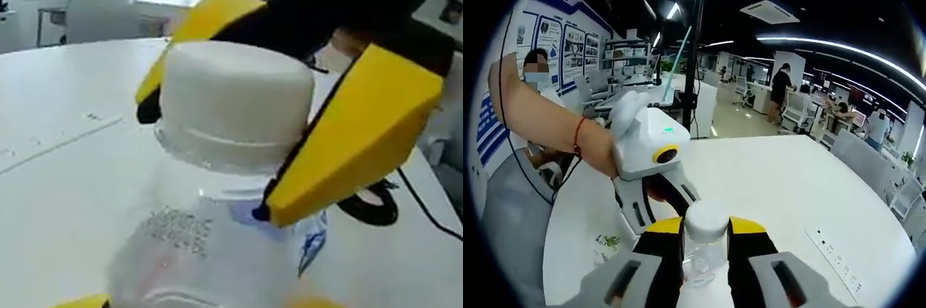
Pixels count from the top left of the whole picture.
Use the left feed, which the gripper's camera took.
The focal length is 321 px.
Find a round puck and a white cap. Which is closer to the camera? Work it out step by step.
Round puck: pixel (370, 206), depth ≈ 34.9 cm
White cap: pixel (236, 96), depth ≈ 5.8 cm
Depths: 5.8 < 34.9
Answer: white cap
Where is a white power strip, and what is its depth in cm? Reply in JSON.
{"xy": [16, 148], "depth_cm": 35.4}
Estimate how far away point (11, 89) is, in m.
0.544
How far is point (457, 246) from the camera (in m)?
0.313
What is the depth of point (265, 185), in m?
0.066
